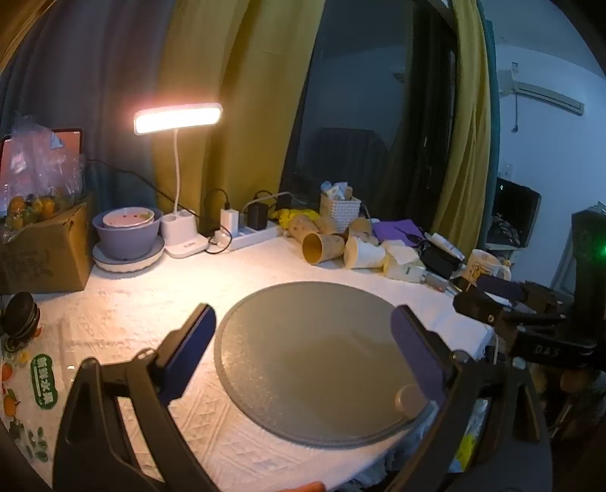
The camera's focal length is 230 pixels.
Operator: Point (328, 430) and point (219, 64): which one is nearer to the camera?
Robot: point (328, 430)
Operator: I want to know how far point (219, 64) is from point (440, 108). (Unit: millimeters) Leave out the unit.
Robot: 1155
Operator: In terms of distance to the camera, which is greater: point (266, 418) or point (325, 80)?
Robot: point (325, 80)
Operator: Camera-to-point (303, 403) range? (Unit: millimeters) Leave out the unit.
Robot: 210
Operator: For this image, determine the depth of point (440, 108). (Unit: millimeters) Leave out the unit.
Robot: 938
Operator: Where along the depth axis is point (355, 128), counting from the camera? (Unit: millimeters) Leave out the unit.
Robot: 847
